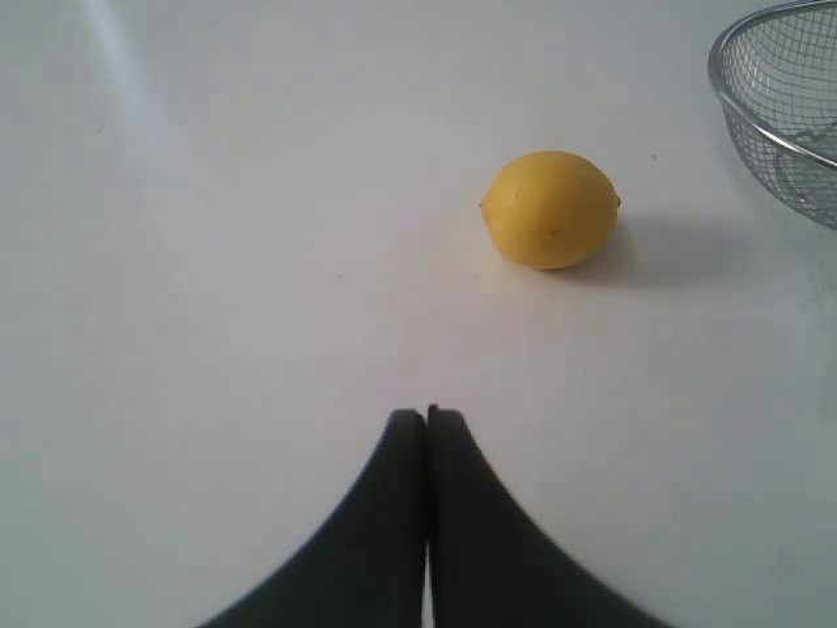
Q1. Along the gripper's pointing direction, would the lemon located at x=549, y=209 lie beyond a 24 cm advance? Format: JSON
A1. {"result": false}

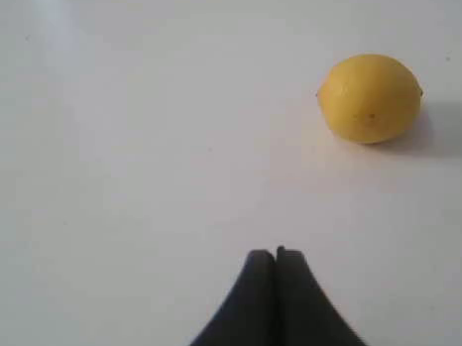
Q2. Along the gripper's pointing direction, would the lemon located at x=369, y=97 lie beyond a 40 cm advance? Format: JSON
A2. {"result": false}

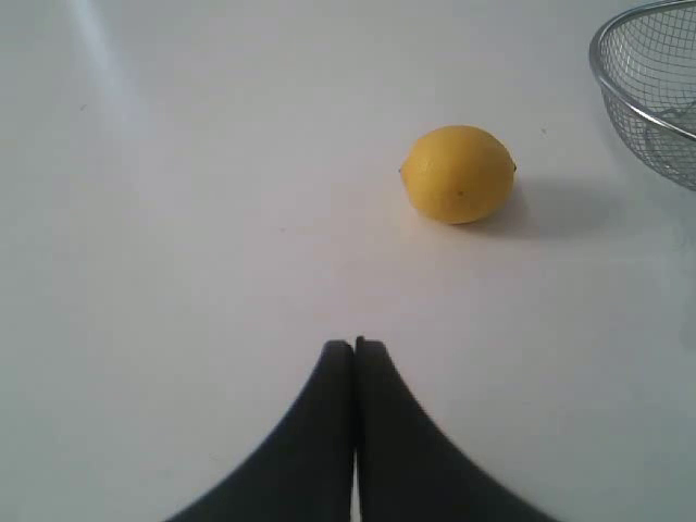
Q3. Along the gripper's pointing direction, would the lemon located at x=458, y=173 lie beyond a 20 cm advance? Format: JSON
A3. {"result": false}

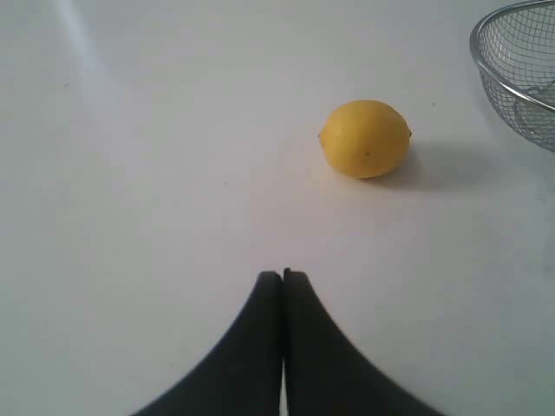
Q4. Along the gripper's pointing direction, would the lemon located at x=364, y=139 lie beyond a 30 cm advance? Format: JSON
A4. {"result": false}

